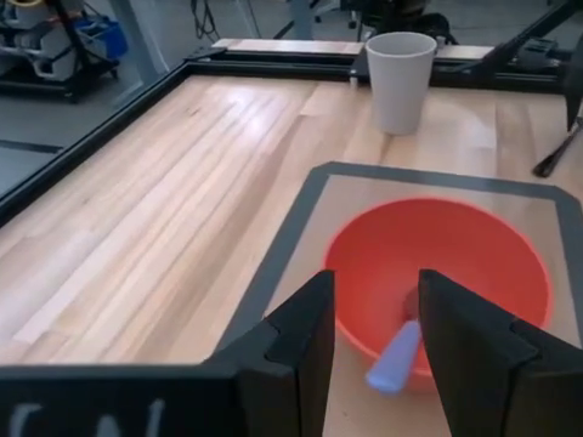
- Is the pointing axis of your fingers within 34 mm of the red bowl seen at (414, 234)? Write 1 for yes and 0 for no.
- 0
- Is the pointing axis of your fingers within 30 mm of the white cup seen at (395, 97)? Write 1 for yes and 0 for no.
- 0
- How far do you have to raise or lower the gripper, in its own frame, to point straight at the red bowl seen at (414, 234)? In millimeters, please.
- 67 mm down.
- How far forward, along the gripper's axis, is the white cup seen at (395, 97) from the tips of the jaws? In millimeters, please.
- About 413 mm.
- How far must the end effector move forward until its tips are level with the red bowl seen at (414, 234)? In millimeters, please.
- About 210 mm.
